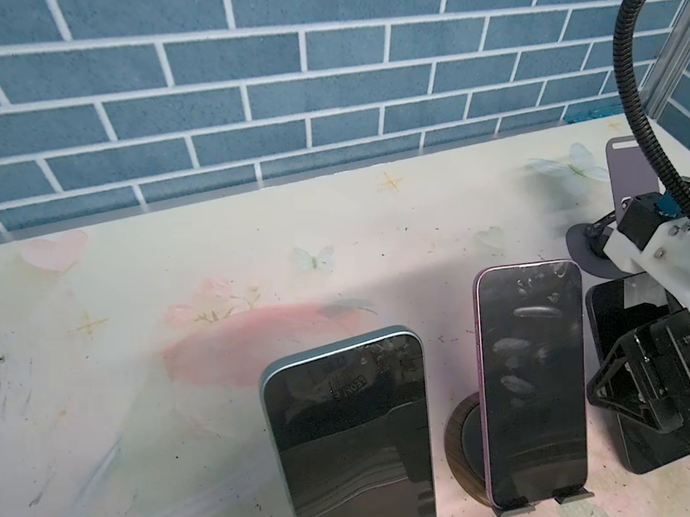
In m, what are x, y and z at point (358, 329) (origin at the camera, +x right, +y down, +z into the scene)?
(0.013, 0.061, 0.386)

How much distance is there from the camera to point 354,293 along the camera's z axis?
0.414m

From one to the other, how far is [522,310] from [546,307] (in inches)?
0.60

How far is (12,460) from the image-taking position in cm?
32.3

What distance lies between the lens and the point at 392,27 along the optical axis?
475mm

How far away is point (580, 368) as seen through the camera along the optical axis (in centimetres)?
24.6

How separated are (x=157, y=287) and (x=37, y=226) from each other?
163 mm

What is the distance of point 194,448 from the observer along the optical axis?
1.055 feet

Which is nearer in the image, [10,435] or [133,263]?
[10,435]

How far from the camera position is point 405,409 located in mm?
190

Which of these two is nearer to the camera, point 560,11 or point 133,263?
point 133,263

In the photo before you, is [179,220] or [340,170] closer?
[179,220]

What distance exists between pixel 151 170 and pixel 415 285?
0.288 m

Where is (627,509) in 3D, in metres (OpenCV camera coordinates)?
(0.214, 0.178, 0.274)

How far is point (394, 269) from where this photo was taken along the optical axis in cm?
43.3

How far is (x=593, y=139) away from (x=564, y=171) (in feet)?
0.305

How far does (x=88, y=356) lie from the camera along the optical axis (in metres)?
0.375

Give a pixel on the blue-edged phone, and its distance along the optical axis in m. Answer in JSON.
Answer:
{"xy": [354, 464], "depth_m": 0.190}
